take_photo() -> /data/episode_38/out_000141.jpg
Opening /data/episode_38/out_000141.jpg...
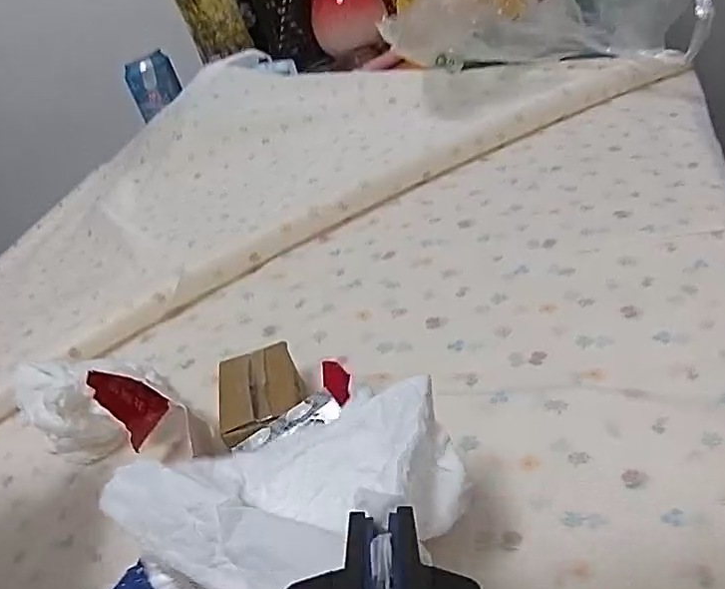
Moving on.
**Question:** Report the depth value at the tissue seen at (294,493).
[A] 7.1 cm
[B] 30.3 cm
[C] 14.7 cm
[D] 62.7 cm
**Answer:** [C]

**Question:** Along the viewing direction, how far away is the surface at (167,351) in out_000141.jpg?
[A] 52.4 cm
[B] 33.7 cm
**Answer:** [B]

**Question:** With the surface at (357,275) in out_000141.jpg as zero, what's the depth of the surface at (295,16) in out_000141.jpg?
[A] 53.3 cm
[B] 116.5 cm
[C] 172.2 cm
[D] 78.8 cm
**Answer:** [A]

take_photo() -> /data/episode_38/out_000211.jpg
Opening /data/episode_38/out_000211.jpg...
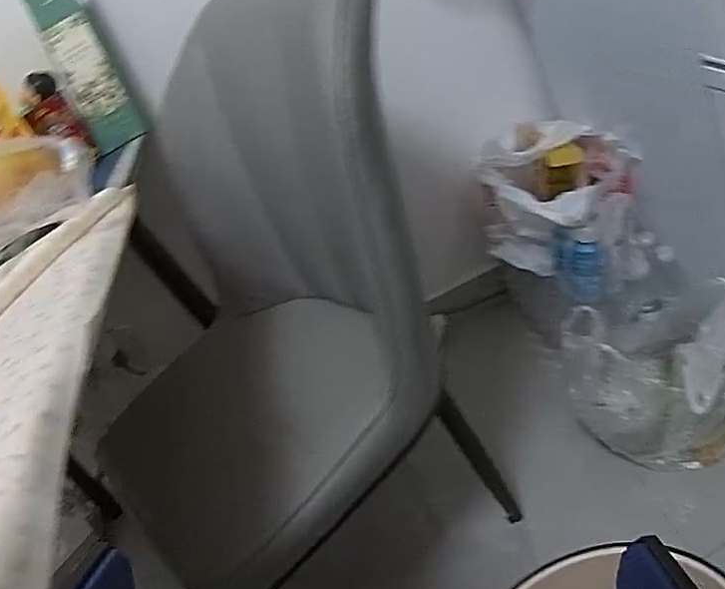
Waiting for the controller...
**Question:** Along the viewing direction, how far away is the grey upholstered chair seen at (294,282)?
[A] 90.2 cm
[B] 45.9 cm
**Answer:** [A]

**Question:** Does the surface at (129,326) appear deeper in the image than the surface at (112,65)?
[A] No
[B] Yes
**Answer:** [B]

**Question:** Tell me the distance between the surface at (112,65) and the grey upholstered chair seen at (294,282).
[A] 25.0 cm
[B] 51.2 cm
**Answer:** [B]

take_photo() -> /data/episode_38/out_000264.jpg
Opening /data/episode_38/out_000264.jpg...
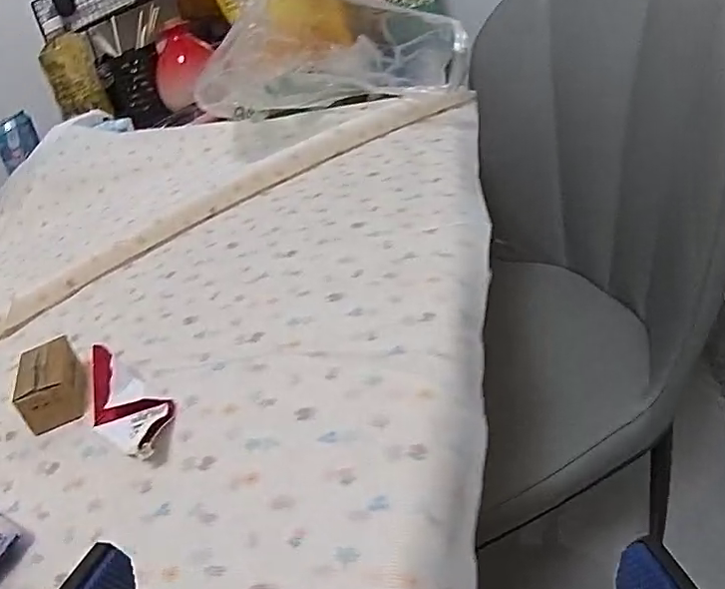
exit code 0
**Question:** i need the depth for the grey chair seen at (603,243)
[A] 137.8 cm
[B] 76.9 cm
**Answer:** [B]

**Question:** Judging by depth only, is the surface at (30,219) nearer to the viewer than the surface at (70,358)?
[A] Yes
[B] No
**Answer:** [B]

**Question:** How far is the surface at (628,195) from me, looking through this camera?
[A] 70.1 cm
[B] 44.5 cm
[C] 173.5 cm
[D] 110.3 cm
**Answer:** [A]

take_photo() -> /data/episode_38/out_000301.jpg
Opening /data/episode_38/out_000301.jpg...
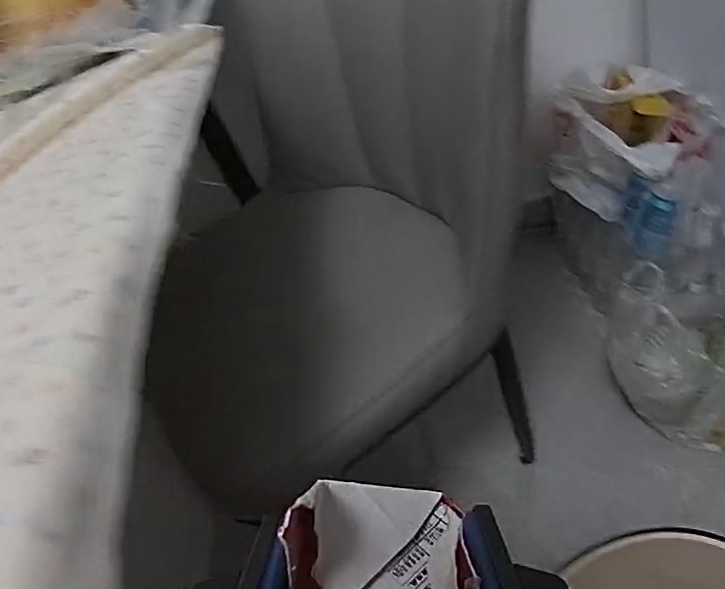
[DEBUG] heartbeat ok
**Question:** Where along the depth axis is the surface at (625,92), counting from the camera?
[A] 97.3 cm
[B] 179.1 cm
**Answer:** [A]

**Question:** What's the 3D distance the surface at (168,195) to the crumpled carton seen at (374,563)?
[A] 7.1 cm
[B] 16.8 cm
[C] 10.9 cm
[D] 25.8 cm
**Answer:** [D]

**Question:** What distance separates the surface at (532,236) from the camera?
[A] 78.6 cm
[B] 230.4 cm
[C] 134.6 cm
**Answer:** [C]

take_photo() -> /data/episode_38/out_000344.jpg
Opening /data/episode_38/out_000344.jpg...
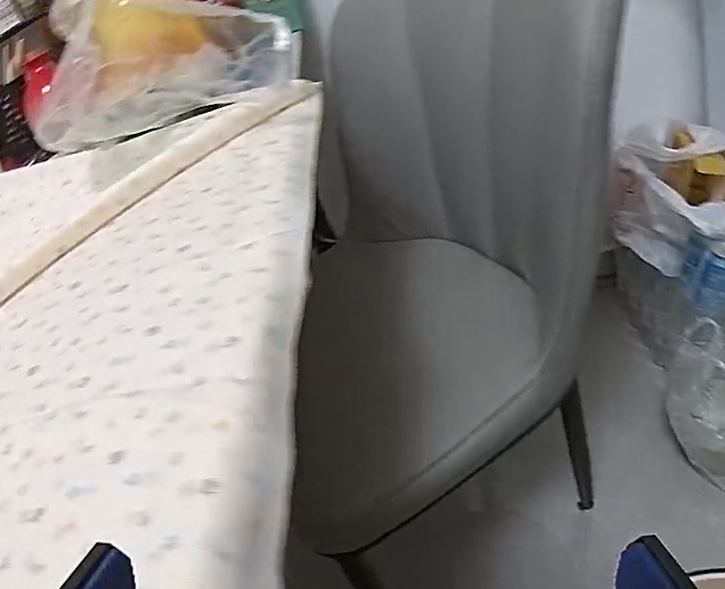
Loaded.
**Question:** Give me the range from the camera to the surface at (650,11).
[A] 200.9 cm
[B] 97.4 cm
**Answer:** [B]

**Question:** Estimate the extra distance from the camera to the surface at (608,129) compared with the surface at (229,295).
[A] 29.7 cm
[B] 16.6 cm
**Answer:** [B]

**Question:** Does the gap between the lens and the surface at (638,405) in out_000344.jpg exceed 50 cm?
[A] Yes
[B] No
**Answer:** [A]

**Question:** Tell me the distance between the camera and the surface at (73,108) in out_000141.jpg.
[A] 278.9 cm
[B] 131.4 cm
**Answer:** [B]

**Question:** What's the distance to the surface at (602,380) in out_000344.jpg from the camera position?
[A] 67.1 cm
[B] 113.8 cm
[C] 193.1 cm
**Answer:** [B]

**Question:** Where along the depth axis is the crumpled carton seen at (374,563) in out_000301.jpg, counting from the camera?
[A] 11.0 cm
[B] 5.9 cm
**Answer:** [A]

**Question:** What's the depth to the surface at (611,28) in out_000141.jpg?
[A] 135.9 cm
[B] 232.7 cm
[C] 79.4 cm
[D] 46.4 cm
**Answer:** [D]

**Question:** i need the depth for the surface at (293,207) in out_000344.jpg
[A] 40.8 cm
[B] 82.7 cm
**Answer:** [A]

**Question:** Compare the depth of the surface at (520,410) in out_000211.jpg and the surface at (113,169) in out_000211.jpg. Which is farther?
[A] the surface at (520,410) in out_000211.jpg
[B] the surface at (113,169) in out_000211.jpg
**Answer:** [A]

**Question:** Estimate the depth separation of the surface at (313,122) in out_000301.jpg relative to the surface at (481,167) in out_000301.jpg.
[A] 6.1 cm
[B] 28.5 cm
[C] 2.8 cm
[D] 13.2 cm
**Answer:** [B]

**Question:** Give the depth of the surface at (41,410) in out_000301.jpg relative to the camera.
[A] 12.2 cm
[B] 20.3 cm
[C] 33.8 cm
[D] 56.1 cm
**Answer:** [B]

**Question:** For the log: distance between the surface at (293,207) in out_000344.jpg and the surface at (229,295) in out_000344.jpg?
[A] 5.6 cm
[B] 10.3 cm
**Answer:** [B]

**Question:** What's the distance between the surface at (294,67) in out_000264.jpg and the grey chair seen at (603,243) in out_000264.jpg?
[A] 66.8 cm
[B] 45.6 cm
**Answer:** [B]

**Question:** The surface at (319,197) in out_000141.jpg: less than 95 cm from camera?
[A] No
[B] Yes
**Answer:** [B]

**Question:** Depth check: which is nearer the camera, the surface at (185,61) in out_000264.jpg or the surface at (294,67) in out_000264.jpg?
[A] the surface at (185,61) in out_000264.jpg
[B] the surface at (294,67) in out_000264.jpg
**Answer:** [B]

